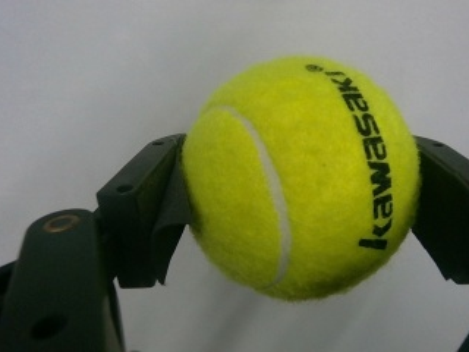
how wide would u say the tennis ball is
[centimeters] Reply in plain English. Approximately 5.3 centimetres.
